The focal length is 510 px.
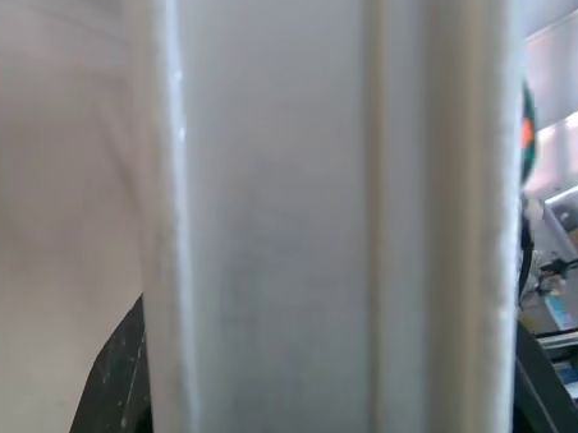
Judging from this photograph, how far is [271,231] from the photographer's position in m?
0.06

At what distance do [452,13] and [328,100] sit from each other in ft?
0.06

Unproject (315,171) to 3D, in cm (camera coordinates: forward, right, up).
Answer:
(5.6, 0.3, 0.5)

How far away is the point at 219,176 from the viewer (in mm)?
55

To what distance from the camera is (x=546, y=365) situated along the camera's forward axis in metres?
0.07

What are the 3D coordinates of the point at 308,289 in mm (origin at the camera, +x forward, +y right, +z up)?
(57, 2, -8)

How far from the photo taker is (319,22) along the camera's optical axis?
5.5cm

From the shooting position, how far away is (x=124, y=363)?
68 mm

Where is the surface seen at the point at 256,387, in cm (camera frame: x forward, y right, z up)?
(5.8, -0.4, -2.0)

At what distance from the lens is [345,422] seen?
2.32 inches

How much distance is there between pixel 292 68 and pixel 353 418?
40 millimetres

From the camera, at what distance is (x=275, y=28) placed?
5.4 cm

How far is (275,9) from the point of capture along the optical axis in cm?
5.4

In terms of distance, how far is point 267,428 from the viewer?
0.06 metres
